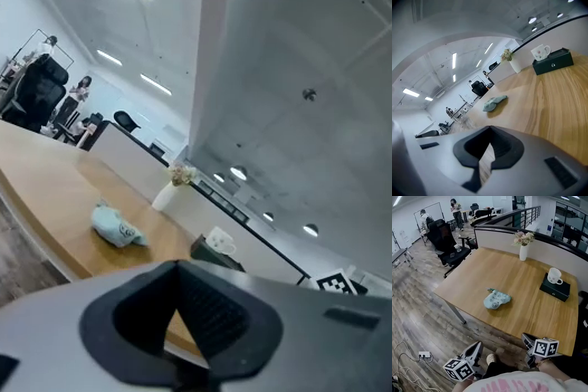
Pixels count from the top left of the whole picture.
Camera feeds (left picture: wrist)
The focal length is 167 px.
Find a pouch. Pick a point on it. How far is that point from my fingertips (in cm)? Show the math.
Where the fingertips would meet: pixel (185, 255), depth ~ 11.0 cm
Pouch: pixel (117, 226), depth ~ 34.2 cm
Ahead = object depth - fingertip depth = 34.2 - 11.0 = 23.2 cm
Right of the fingertips ~ -12.7 cm
Down from the fingertips ~ 4.9 cm
Straight-line distance = sqrt(ahead**2 + right**2 + down**2) = sqrt(23.2**2 + (-12.7)**2 + 4.9**2) = 26.9 cm
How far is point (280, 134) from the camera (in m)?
3.627
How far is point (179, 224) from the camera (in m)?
0.989
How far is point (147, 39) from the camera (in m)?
3.626
